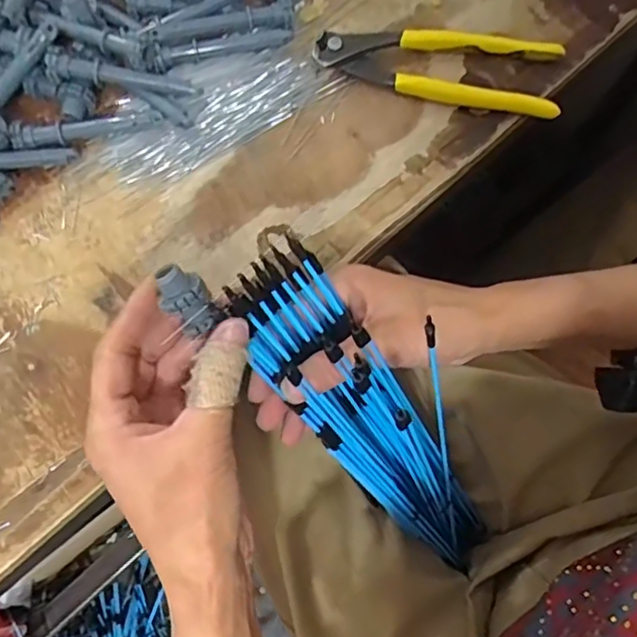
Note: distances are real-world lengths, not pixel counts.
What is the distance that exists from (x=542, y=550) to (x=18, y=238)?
430mm

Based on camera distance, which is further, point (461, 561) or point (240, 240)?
point (461, 561)

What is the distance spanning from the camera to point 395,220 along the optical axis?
0.383 metres

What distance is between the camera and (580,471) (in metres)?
0.442

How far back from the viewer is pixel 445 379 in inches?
17.51

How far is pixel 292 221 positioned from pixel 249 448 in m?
0.156

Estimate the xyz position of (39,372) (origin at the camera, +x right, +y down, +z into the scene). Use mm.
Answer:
(-169, 33, 356)

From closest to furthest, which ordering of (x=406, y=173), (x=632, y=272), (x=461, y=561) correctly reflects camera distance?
1. (x=632, y=272)
2. (x=406, y=173)
3. (x=461, y=561)

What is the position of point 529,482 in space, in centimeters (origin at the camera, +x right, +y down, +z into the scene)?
(16.0, 12.4, 44.5)

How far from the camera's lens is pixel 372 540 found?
0.424 meters

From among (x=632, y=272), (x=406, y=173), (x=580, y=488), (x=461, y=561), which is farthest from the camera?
(x=461, y=561)

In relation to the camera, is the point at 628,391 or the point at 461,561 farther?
the point at 461,561

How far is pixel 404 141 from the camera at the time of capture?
395mm

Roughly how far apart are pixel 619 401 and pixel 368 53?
0.944 ft

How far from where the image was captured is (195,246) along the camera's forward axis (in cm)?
37.8

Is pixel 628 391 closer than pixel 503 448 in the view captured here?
Yes

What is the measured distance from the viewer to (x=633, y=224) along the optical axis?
0.648 metres

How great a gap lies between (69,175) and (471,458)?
1.158ft

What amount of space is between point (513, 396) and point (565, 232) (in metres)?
0.590

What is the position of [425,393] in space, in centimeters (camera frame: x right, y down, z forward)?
(8.1, 5.6, 44.3)

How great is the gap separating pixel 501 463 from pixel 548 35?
313 mm

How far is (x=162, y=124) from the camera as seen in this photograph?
389 mm

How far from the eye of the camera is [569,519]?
43.2 cm
